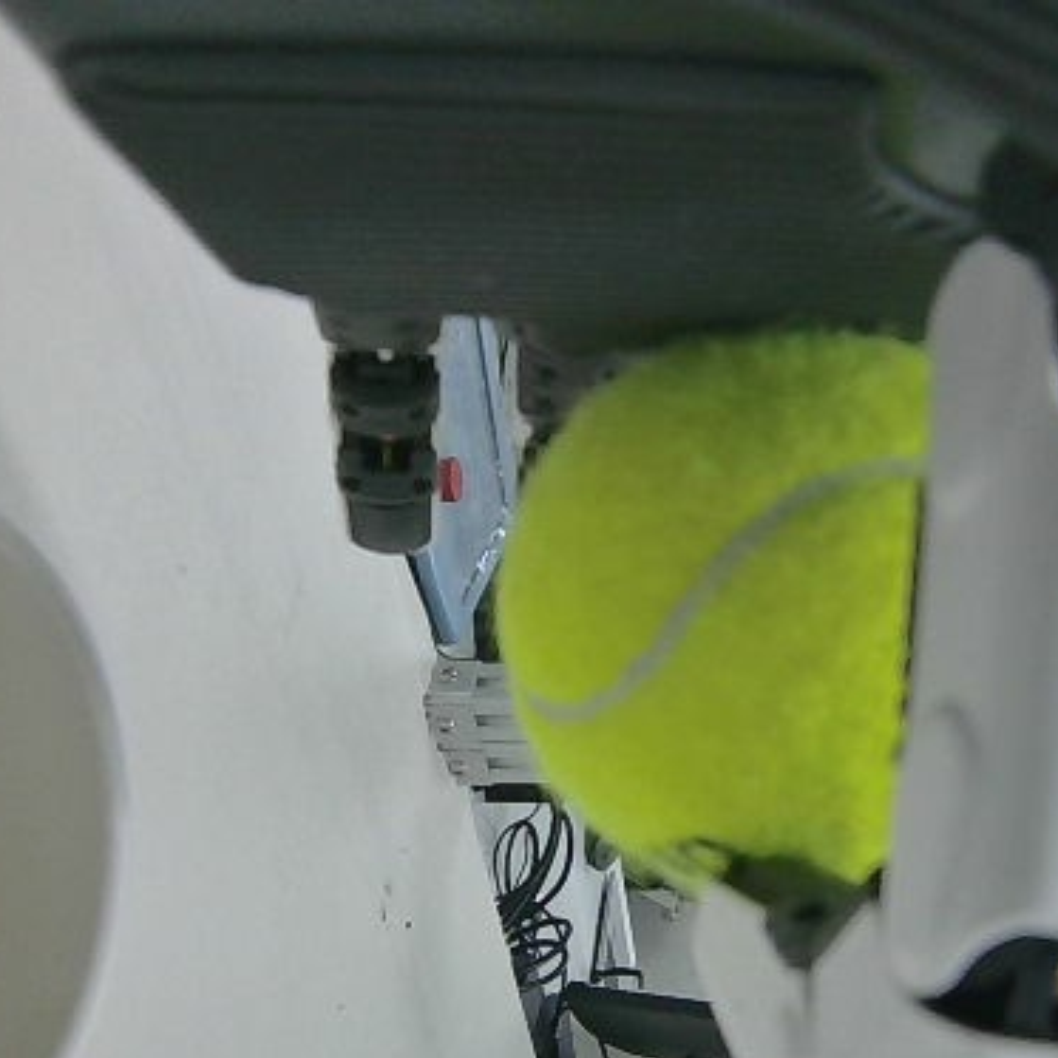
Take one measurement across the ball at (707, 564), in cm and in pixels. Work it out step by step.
Real span ~ 4.2 cm
Endpoints: (679, 887), (728, 339)
Span in the image = sqrt((728 - 679)**2 + (887 - 339)**2) = 550 px
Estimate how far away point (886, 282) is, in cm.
8.8
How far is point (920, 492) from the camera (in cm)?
9.4
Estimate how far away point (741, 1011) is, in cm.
9.9
